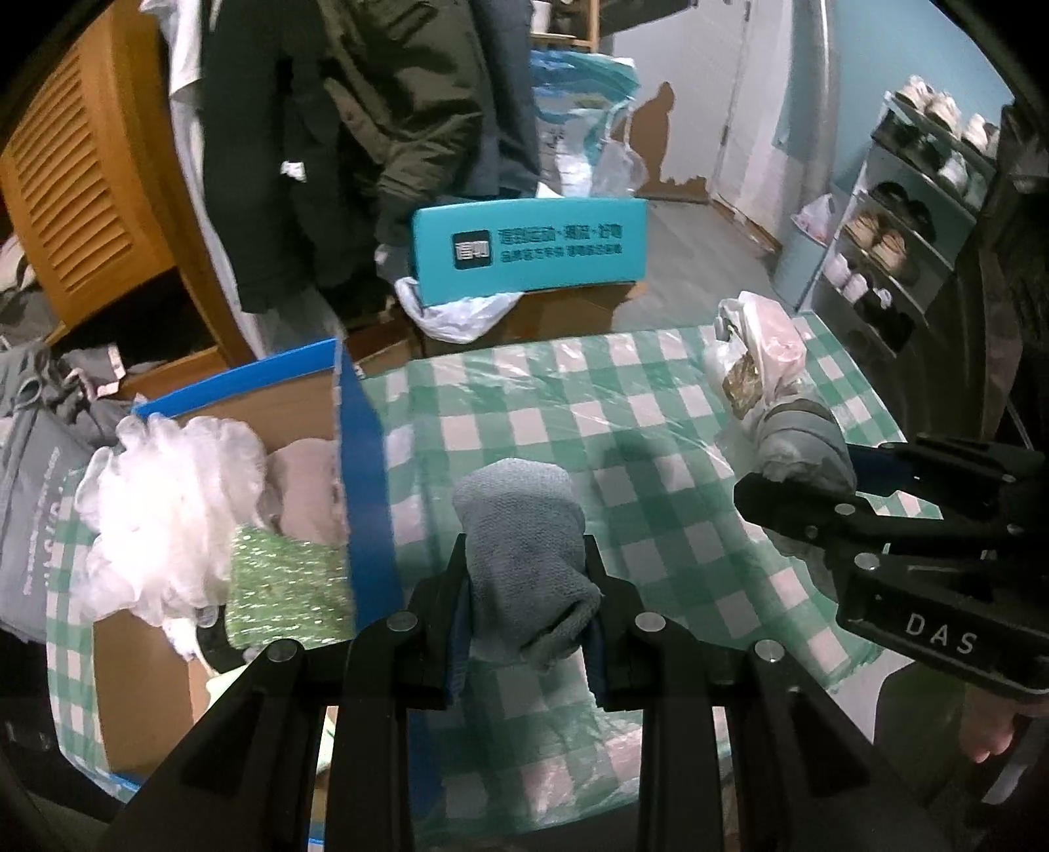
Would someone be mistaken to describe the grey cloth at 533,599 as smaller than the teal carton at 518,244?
no
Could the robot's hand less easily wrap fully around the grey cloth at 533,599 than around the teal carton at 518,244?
no
